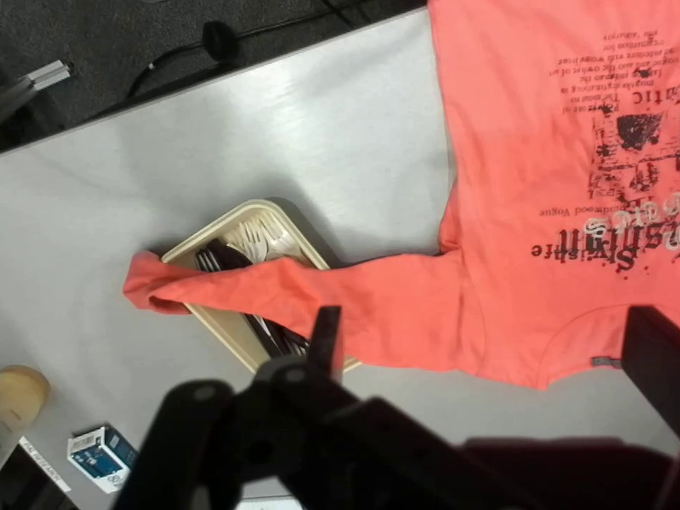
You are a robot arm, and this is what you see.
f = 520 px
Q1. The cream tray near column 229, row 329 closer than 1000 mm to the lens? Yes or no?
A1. yes

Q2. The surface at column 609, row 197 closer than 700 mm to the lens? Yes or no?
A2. yes

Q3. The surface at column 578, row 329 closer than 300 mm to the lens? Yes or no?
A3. no

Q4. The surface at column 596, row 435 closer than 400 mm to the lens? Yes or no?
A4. no

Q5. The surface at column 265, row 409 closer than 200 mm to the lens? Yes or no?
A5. yes

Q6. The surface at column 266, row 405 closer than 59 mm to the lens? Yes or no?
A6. no

